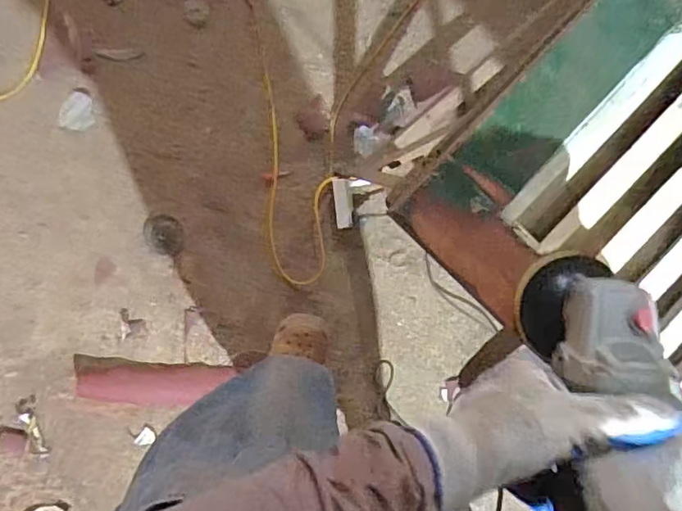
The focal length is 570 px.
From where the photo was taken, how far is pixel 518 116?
0.453 meters

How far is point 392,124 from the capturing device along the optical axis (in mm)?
1201

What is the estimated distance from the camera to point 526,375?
376 millimetres

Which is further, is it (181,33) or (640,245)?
(181,33)

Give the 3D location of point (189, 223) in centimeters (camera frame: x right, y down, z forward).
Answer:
(-32.3, -6.7, 121.5)

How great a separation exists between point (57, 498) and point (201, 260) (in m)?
0.622

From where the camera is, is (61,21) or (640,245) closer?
(640,245)

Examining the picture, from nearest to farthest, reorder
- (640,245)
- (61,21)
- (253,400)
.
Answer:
(640,245) < (253,400) < (61,21)

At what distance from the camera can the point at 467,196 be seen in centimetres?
45.2

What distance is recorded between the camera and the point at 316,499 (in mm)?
285

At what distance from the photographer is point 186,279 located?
4.006 feet

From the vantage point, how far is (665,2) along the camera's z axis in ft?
1.494

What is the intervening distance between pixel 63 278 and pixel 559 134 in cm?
108.8

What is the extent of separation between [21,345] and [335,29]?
942 mm

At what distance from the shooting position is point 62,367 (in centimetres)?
122.0

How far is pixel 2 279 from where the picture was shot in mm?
1206

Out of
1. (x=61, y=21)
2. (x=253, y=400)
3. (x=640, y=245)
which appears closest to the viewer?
(x=640, y=245)

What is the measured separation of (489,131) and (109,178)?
0.962m

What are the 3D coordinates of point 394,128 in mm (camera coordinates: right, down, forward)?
(113, -267, 1200)

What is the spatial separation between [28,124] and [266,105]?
0.500 m

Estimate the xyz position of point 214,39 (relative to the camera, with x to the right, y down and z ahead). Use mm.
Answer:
(-263, -449, 1183)

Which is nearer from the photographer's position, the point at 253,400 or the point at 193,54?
the point at 253,400

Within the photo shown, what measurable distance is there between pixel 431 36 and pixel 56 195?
0.858 m
